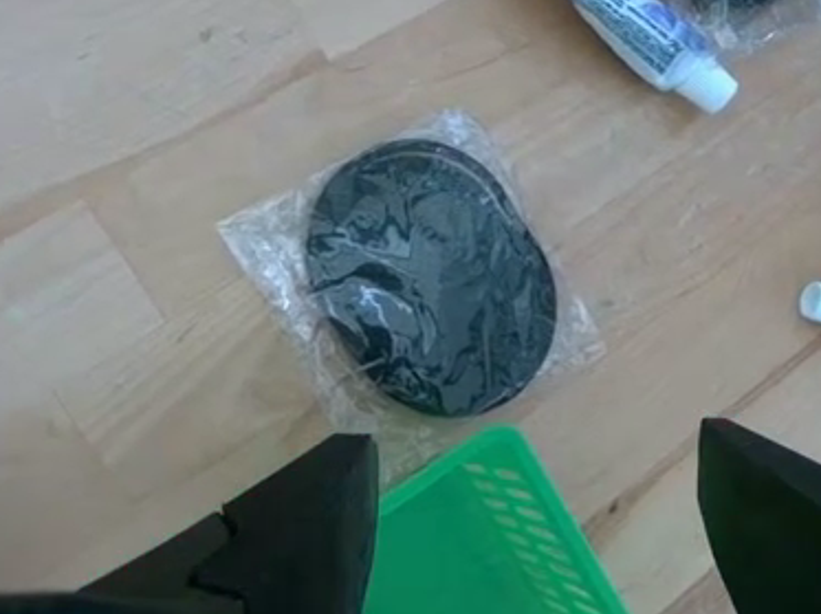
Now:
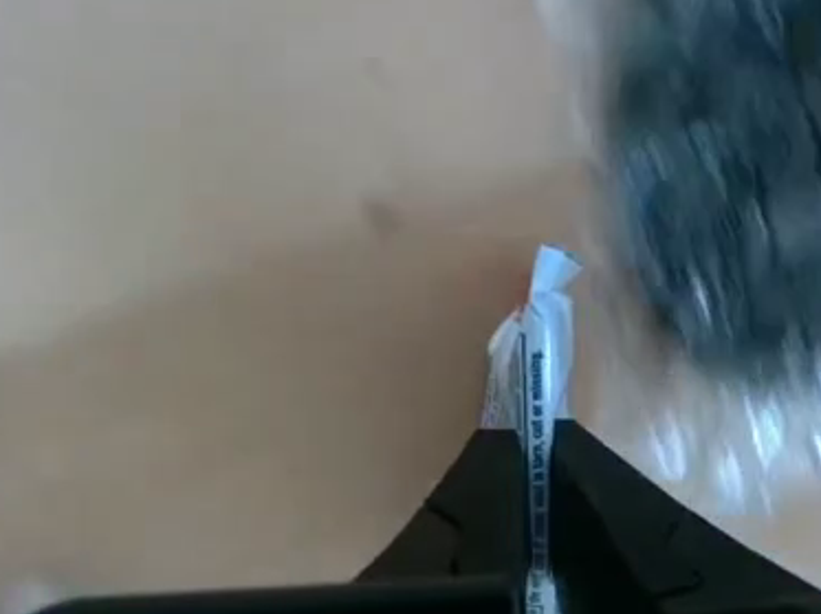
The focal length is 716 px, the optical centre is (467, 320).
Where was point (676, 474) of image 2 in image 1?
[716, 65]
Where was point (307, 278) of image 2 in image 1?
out of view
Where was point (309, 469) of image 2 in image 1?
[548, 66]
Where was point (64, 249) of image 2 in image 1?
out of view
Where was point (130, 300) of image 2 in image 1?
out of view
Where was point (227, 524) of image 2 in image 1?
[521, 92]
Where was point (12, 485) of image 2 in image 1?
[438, 76]
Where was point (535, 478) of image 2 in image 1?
on the gripper
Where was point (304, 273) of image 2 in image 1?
out of view
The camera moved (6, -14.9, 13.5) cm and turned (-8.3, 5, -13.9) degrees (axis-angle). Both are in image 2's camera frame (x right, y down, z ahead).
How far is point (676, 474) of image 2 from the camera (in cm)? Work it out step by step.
In image 1: (716, 65)
Lens distortion: small
Corrected for the turn = (716, 65) rotated by (8.3, -5, 13.9) degrees = (728, 16)
Disparity in y = 16 - 474 = -458 px
Pixels from centre = 16 - 320 = -304 px
Depth = (focal length * move down - pixels from centre * move ahead) / disparity = (716 * (-14.9) - (-304) * 13.5) / (-458) = (-10668.4 - (-4104)) / (-458) = -6564.4 / (-458) = 14.3 cm
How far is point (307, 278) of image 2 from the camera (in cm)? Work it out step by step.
In image 1: out of view, so can't triangulate
Depth by eye: about 11.2 cm
